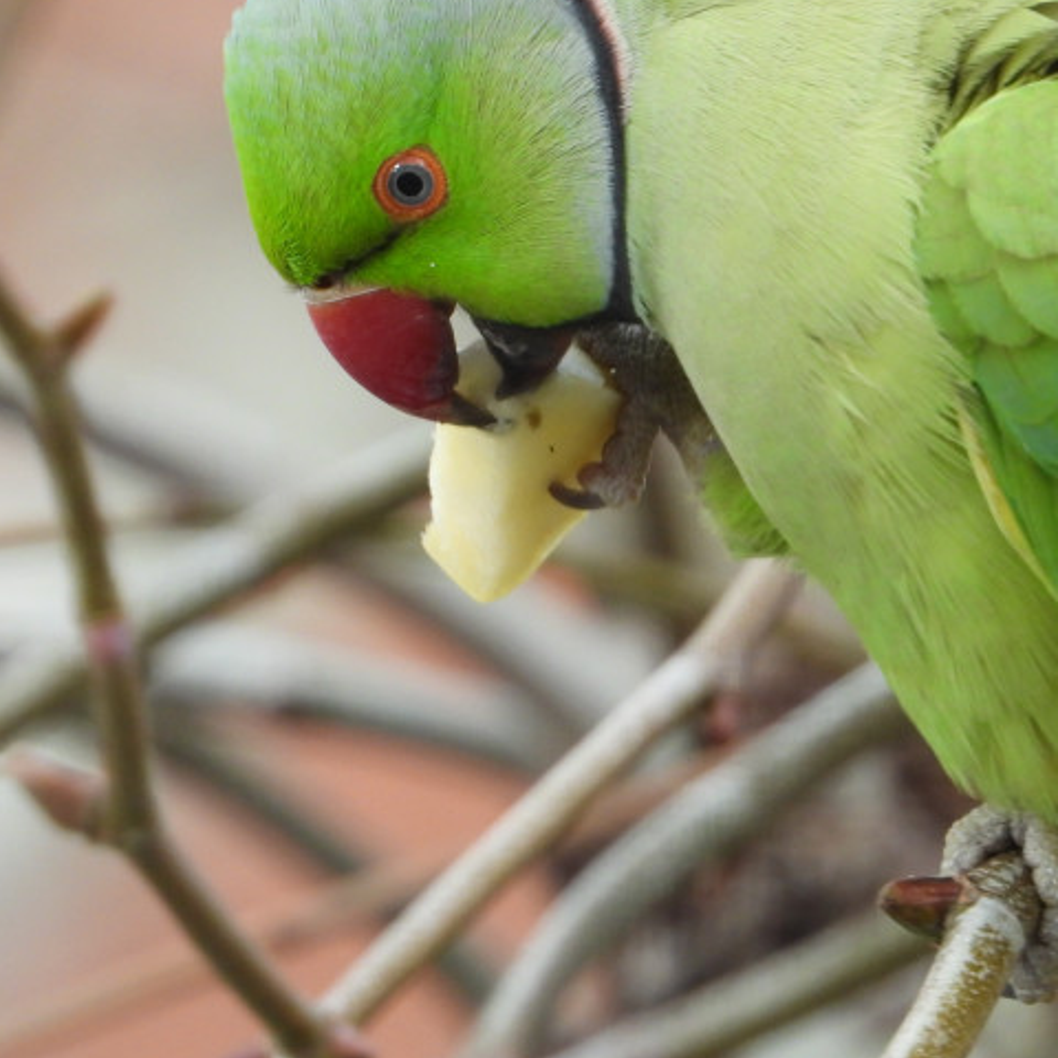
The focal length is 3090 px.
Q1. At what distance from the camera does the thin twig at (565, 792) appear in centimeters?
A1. It's 21.5 centimeters away.

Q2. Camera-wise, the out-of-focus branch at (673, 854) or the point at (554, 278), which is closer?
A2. The point at (554, 278).

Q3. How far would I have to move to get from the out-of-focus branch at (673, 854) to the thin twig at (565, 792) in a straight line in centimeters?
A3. Straight line: 3.9 centimeters.

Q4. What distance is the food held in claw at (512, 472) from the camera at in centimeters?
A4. Roughly 21.9 centimeters.

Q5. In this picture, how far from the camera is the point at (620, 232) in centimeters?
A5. The camera is 20.9 centimeters from the point at (620, 232).

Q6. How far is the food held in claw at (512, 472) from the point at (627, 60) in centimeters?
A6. approx 3.1 centimeters

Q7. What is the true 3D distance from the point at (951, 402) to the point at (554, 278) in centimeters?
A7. 2.9 centimeters

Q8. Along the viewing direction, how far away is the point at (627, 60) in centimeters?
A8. Its depth is about 20.7 centimeters.

